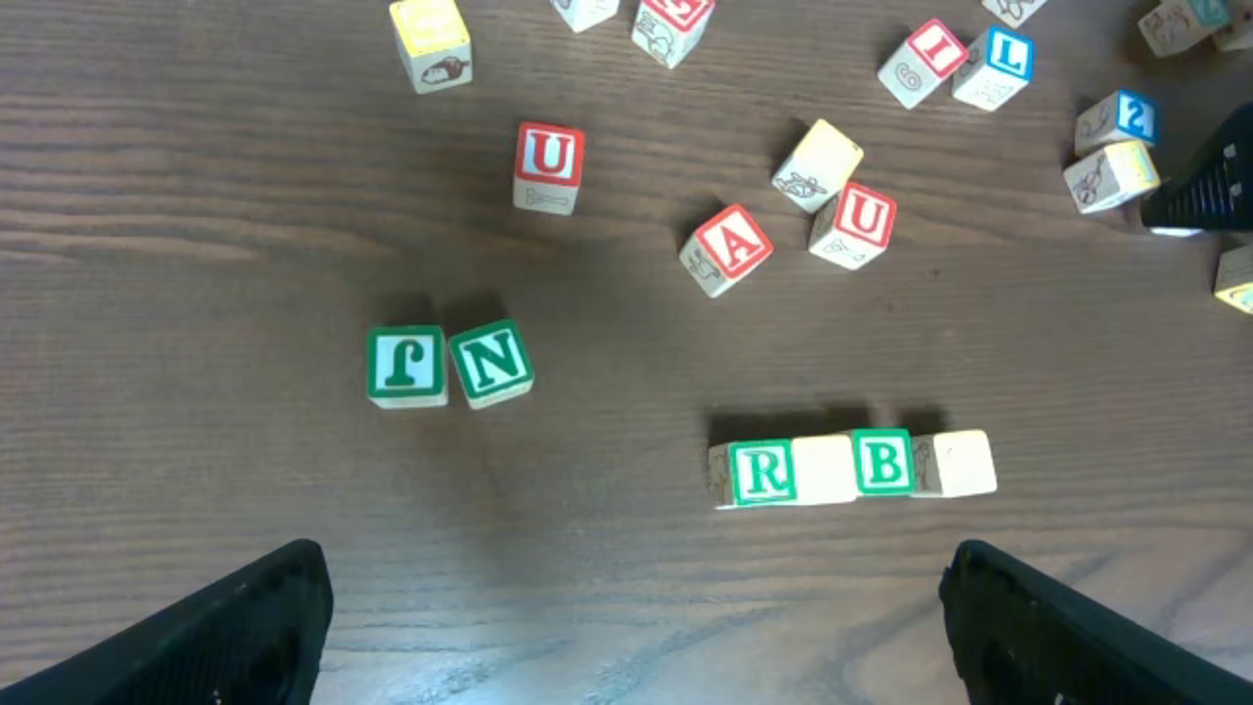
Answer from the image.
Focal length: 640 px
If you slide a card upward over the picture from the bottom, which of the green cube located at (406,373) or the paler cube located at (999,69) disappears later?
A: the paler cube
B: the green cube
A
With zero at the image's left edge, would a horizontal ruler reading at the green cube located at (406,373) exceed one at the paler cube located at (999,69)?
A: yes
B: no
B
